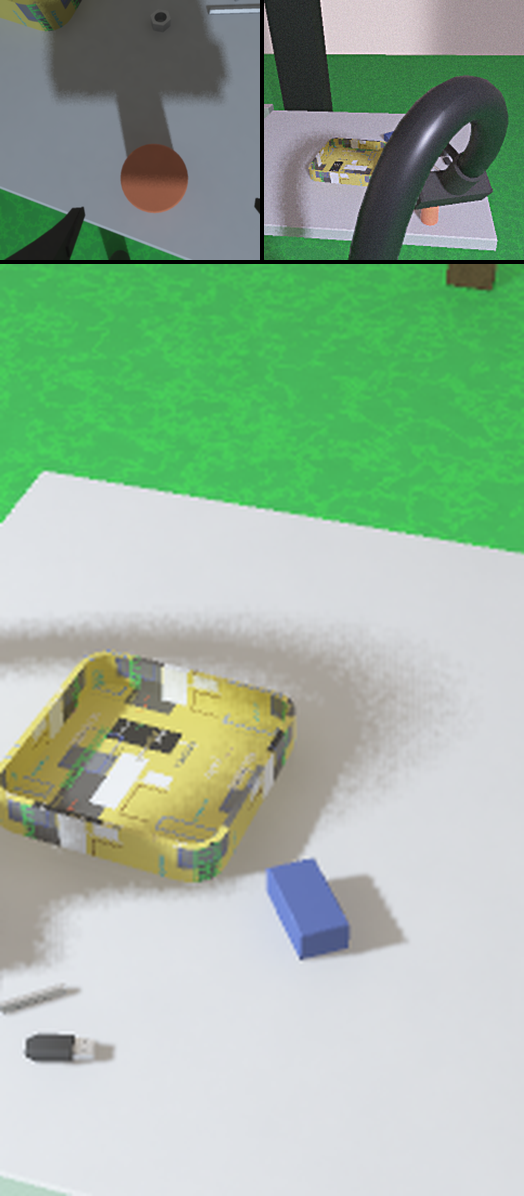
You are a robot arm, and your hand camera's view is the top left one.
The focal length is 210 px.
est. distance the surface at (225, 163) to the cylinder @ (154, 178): 7.1 centimetres
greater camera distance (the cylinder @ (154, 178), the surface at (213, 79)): the surface at (213, 79)
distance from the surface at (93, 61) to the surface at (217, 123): 11.9 centimetres
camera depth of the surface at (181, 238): 14.2 centimetres
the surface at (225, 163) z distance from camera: 15.1 centimetres
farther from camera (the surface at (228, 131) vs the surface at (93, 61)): the surface at (93, 61)
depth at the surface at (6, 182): 17.1 centimetres
